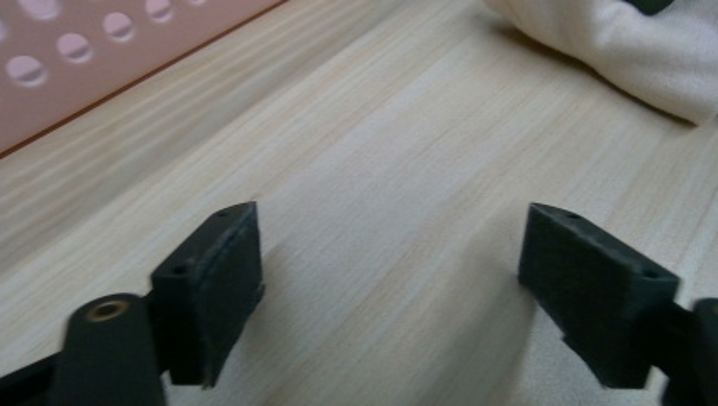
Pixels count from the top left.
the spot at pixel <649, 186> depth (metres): 0.121
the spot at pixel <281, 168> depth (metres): 0.124
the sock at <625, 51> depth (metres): 0.132
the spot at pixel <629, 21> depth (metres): 0.129
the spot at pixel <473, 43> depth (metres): 0.154
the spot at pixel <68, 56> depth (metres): 0.116
